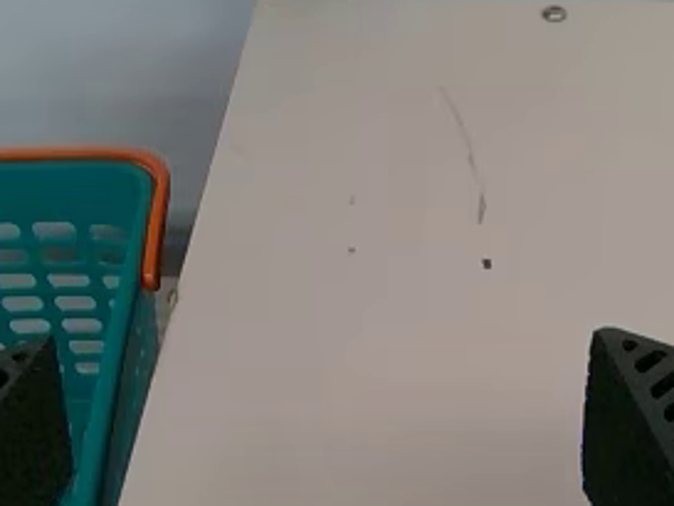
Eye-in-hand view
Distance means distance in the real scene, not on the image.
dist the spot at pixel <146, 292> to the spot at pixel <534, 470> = 0.21 m
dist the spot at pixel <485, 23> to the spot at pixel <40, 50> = 0.30 m
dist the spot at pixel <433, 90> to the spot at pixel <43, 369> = 0.40 m
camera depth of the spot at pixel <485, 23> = 0.54 m
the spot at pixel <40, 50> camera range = 0.66 m
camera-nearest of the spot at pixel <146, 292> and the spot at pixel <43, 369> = the spot at pixel <43, 369>
